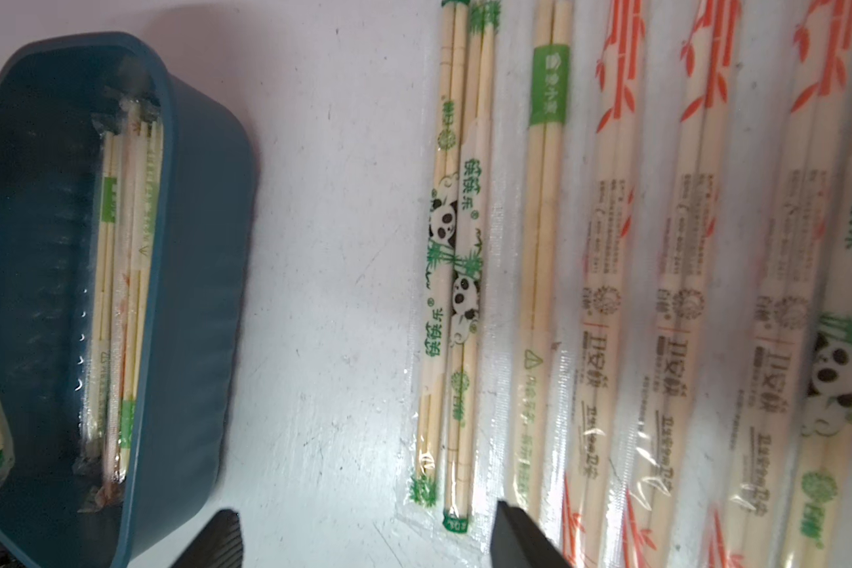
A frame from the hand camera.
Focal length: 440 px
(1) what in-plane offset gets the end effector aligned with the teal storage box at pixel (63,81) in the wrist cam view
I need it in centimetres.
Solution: 17.5 centimetres left and 7.2 centimetres up
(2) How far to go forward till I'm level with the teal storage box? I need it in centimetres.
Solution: 19.9 centimetres
